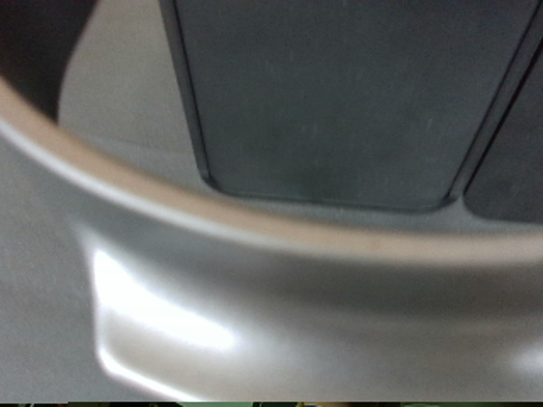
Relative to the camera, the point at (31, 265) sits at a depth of 0.34 meters.
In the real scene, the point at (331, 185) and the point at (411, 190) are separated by 0.04 meters, point to point.
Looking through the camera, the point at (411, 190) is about 0.23 meters away.
